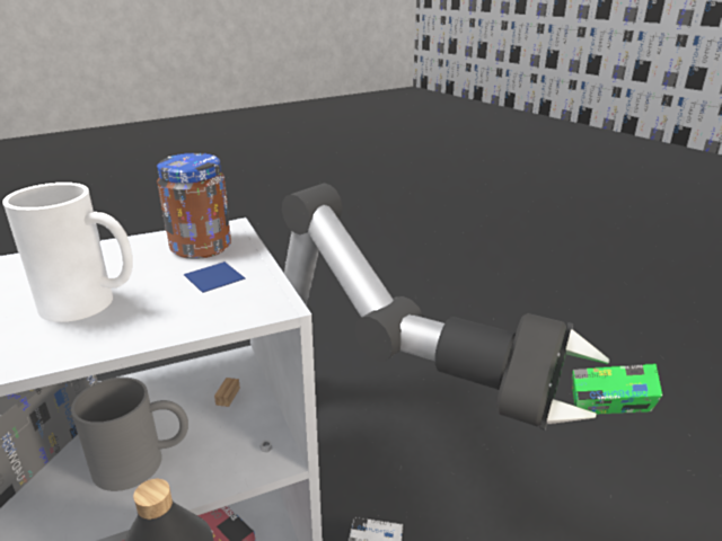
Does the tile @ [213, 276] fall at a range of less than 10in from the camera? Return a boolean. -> False
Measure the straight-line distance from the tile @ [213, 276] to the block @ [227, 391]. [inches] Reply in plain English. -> They're about 7.7in apart.
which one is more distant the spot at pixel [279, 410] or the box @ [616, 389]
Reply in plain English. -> The spot at pixel [279, 410] sits farther back.
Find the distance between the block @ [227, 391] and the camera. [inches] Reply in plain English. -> About 29.1in from the camera.
